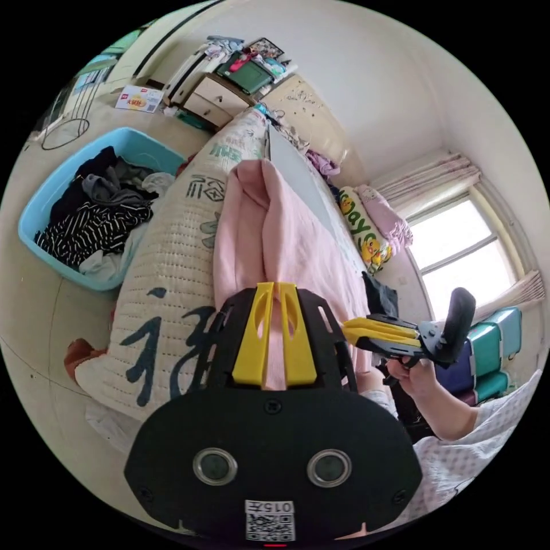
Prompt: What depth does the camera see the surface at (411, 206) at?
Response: Close to 1.553 metres.

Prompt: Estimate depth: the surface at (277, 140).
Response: I'd estimate 0.764 metres.

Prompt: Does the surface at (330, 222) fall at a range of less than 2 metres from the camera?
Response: Yes.

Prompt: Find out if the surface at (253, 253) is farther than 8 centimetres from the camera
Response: Yes.

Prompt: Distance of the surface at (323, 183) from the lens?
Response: I'd say 1.574 metres.

